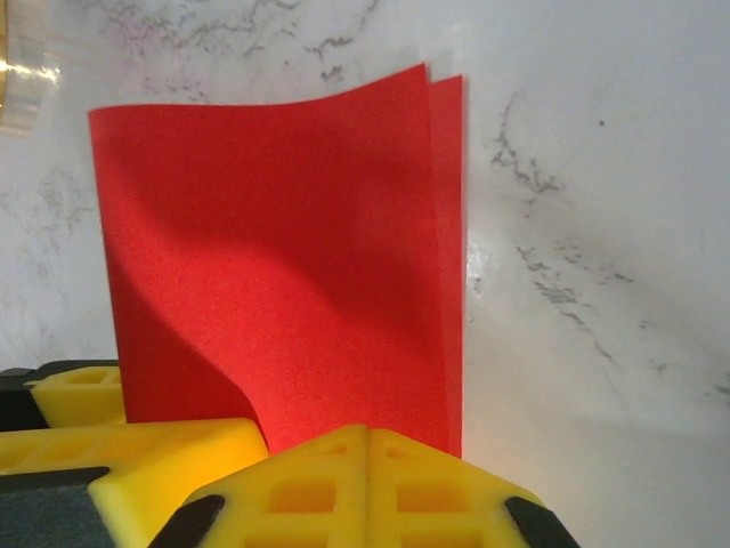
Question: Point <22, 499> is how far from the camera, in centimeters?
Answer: About 8.0 cm

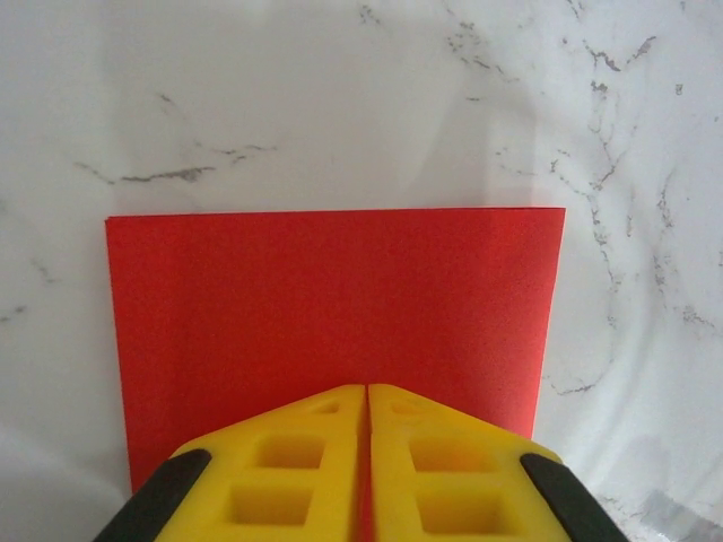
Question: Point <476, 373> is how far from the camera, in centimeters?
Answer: About 10.6 cm

